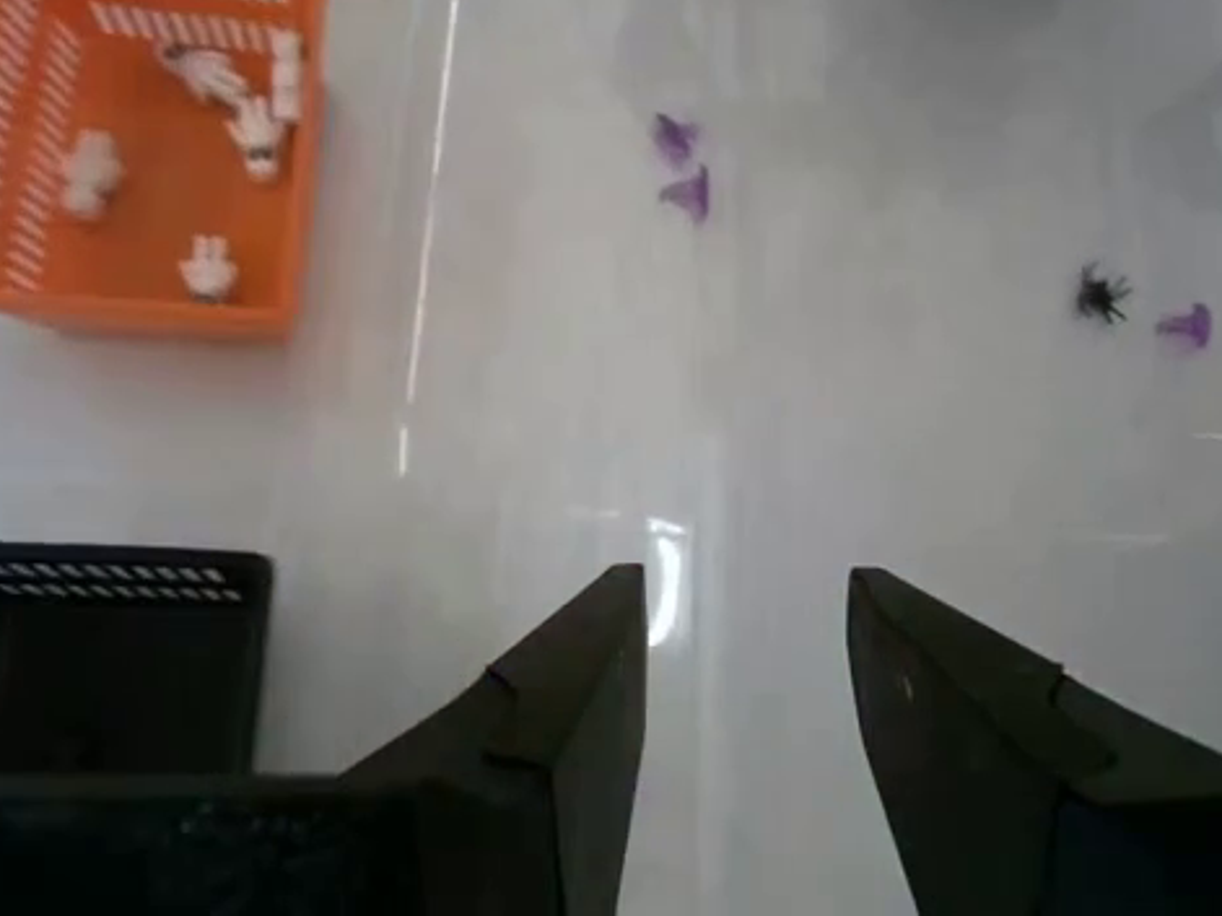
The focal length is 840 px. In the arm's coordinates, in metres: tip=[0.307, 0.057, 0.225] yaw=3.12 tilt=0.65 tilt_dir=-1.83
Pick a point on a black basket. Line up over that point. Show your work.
Black basket: pixel (47, 662)
Going straight down, the gripper lands at: (597, 667)
Gap right in the picture ≈ -0.190 m
Gap up in the picture ≈ -0.001 m
Picture right, in the arm's axes = (cos(yaw), sin(yaw)) = (cos(3.12), sin(3.12)) = (-1.000, 0.022)
Picture up, in the arm's axes = (-sin(yaw), cos(yaw)) = (-0.022, -1.000)
Move = gap right · picture right + gap up · picture up = -0.190 · (-1.000, 0.022) + (-0.001) · (-0.022, -1.000) = (0.190, -0.003) m
Target = tip + move = (0.307, 0.057) + (0.190, -0.003) = (0.497, 0.054) m
Length of the move = √(0.190² + (-0.003)²) = 0.190 m
Lined up before moving (within 0.02 m)? 0.190 ≥ 0.02, so no
